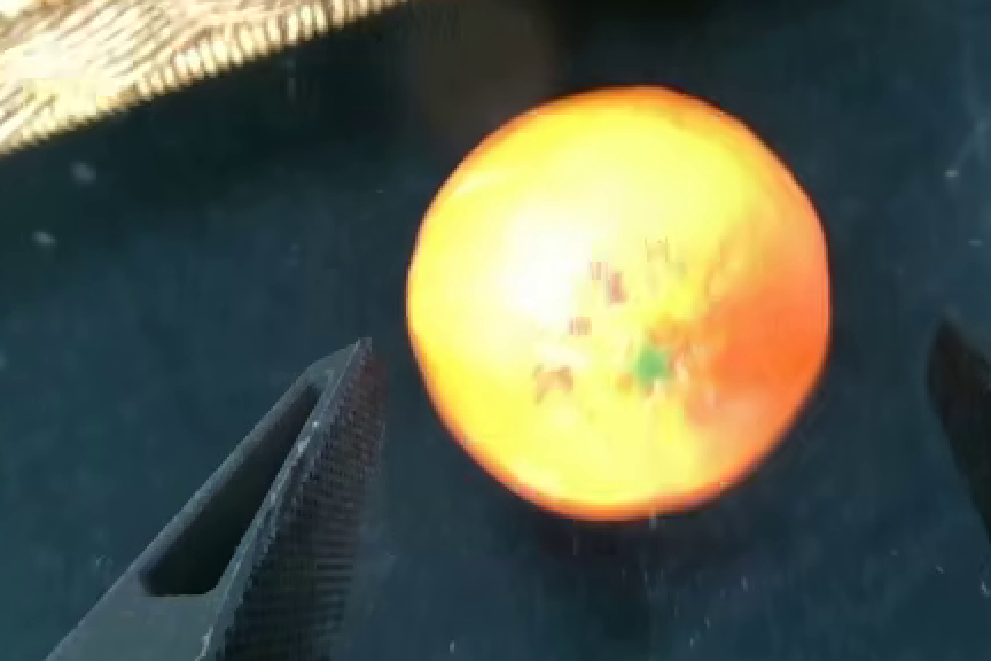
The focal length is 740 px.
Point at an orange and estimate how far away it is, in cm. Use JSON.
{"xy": [618, 281], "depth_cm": 9.8}
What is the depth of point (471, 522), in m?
0.177
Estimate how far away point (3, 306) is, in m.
0.158
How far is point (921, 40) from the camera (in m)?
0.159
